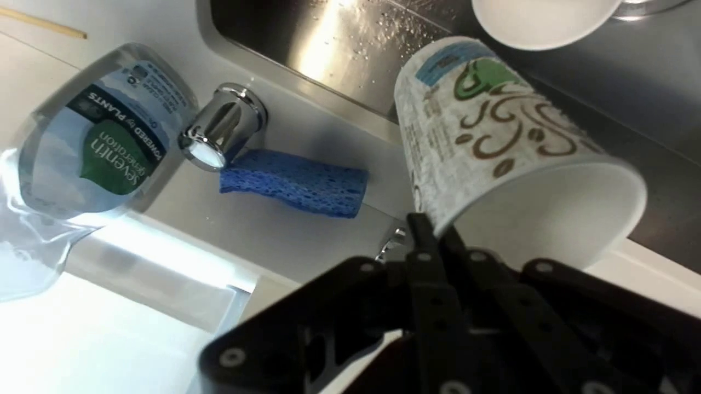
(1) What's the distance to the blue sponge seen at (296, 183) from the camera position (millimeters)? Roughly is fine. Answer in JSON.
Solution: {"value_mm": 304}
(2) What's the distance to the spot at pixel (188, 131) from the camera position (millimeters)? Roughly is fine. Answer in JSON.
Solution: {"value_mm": 295}
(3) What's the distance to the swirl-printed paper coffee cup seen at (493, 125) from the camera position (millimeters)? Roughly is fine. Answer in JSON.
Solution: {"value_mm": 142}
